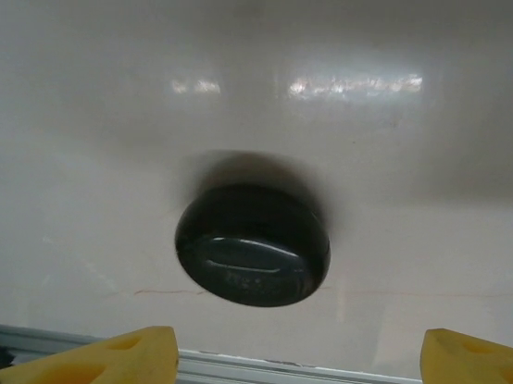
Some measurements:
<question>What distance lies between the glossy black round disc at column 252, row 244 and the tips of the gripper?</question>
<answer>I'd put it at 1.2 in.</answer>
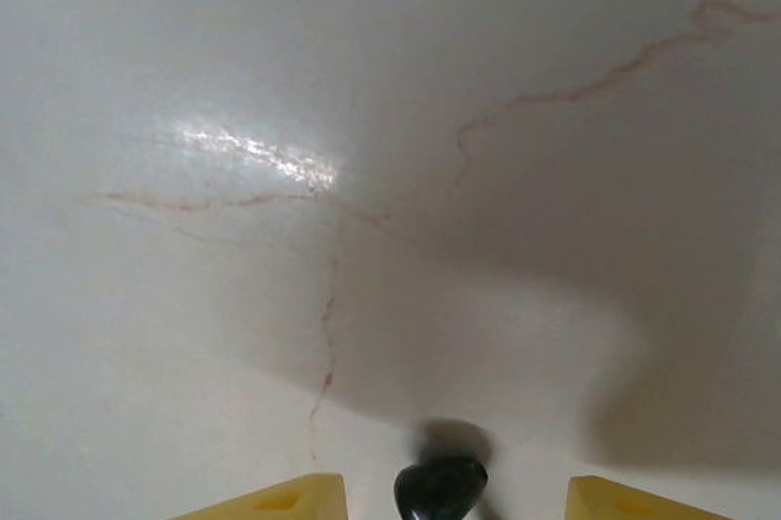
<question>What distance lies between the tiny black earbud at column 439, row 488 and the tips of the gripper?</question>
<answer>I'd put it at 0.3 in.</answer>
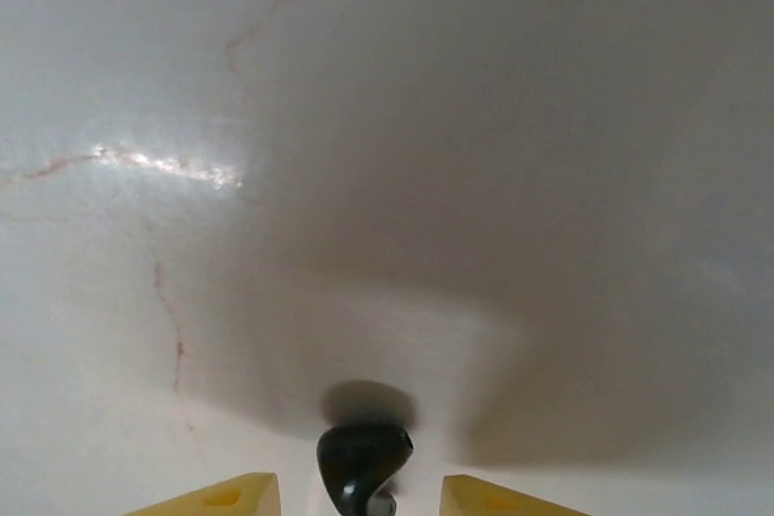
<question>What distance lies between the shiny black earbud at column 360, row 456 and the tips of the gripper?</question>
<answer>I'd put it at 0.4 in.</answer>
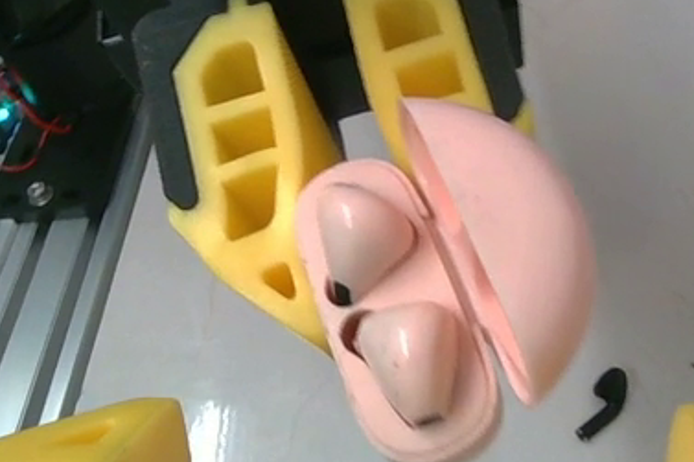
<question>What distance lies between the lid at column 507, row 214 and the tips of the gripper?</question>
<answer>I'd put it at 1.2 in.</answer>
